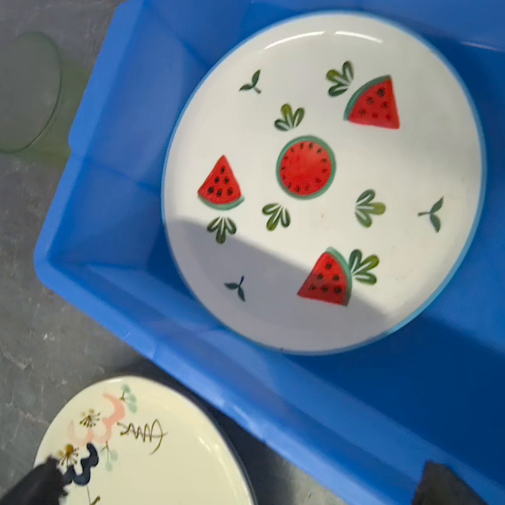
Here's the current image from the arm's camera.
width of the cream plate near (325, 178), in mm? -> 204
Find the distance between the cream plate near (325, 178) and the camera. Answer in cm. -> 27.5
